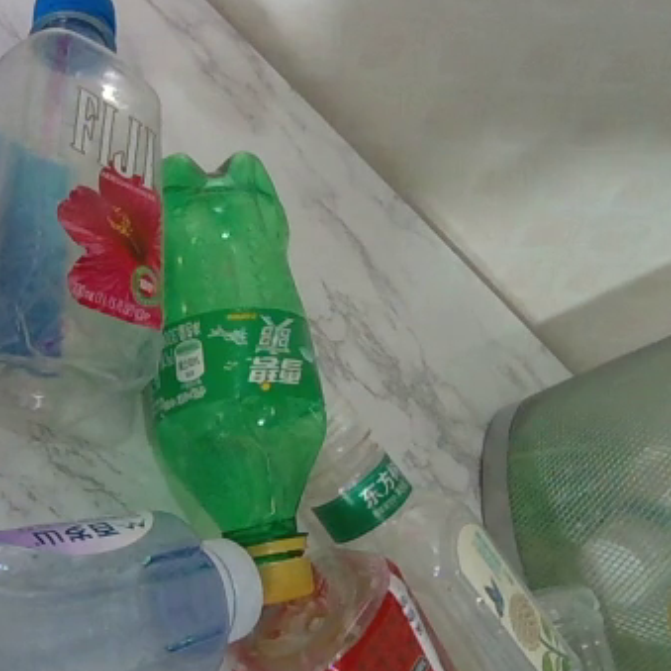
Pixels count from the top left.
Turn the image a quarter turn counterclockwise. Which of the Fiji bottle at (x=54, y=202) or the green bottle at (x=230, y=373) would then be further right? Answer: the green bottle
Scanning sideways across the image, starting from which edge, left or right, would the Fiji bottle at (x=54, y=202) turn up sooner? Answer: left
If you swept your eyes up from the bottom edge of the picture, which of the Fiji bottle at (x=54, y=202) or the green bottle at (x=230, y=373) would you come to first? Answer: the green bottle
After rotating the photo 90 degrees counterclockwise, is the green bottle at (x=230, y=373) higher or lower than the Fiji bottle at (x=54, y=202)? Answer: higher
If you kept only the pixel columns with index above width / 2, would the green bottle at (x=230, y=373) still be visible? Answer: no
